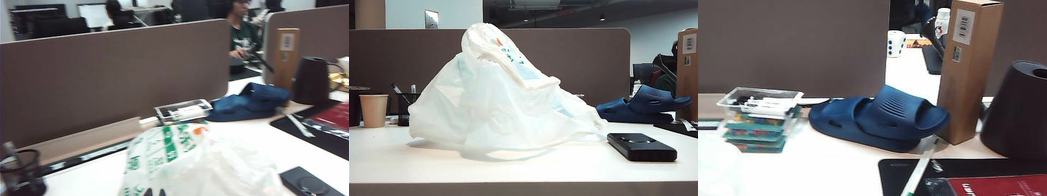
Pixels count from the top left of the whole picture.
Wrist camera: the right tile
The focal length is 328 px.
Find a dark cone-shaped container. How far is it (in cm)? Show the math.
Pixel: (1024, 110)
Edges: (1019, 61), (1019, 159)
Size in the image = 159 − 61 = 98 px
True size ≈ 19.4 cm
Distance = focal length × true size / size in the image = 328 × 19.4 / 98 = 64.9 cm
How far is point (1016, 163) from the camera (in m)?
0.641
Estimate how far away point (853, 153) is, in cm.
69.7
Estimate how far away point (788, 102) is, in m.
0.758
